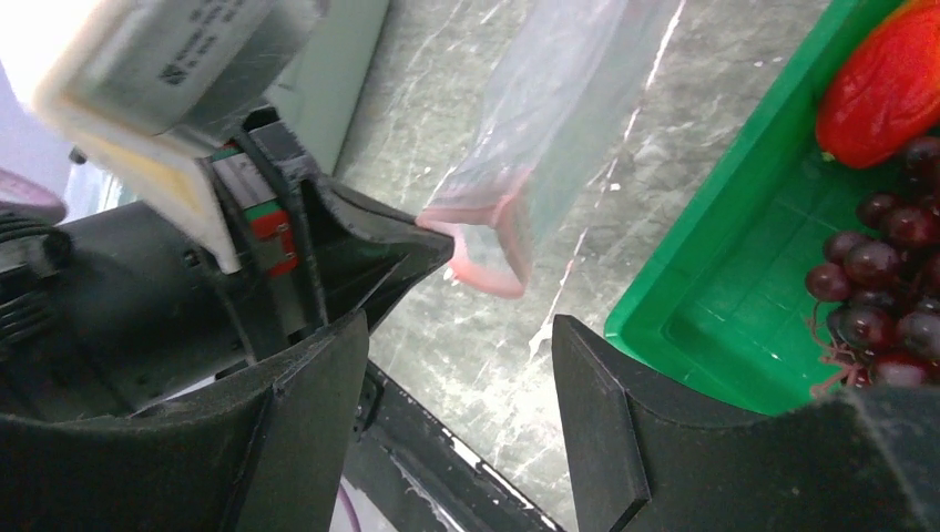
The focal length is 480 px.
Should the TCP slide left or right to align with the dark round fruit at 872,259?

Right.

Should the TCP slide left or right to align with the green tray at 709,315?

Right.

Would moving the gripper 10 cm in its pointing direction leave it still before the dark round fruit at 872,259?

No.

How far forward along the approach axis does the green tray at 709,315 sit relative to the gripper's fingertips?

Roughly 3.8 in.

